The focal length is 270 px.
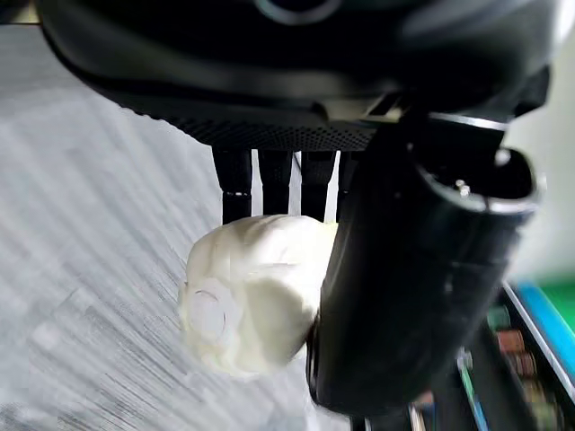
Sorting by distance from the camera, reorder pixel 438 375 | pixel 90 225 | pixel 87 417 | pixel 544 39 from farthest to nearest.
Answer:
pixel 90 225
pixel 87 417
pixel 438 375
pixel 544 39

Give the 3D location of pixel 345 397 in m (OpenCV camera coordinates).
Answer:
(0.012, 0.048, 0.077)

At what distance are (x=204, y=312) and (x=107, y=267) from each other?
0.855m

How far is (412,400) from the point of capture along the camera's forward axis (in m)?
0.070

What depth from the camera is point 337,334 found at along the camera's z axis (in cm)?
6.8

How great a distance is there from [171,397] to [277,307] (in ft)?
3.346

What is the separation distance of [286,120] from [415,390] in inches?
2.81

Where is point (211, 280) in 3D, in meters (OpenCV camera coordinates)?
(-0.036, 0.022, 0.111)

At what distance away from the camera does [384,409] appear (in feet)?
0.249

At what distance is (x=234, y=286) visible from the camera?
0.106m

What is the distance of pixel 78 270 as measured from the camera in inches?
28.42

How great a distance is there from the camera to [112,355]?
2.450 ft

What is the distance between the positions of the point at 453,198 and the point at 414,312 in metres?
0.023

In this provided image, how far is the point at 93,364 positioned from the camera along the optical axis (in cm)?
70.4

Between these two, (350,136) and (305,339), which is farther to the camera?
(305,339)

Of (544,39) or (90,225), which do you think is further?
(90,225)

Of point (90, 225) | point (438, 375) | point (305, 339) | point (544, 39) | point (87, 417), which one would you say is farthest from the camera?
point (90, 225)

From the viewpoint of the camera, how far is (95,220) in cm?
78.8

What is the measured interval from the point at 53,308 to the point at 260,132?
0.856m

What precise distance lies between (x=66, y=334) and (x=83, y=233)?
26.2 centimetres

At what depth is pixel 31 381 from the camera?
1.924ft

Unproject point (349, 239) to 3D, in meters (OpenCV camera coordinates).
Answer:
(0.010, 0.003, 0.059)
